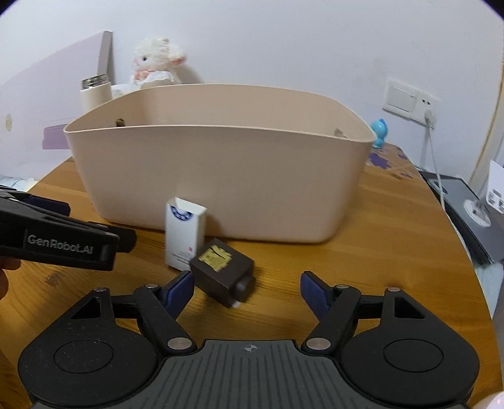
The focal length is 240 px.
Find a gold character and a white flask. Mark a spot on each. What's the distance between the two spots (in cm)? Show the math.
Gold character: at (215, 257), depth ~ 17.6 cm
White flask: at (94, 93), depth ~ 30.9 cm
Difference in the image plane ~ 36.6 cm
Depth difference = 30.9 - 17.6 = 13.3 cm
Straight-line distance = sqrt(difference in the image plane**2 + depth difference**2) = sqrt(36.6**2 + 13.3**2) = 38.9 cm
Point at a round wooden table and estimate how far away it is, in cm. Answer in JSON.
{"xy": [393, 238], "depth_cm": 25.1}
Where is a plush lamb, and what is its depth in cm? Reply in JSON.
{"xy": [157, 63], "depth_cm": 43.0}
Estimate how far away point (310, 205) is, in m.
0.19
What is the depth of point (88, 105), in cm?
32.0
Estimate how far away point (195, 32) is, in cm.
45.0
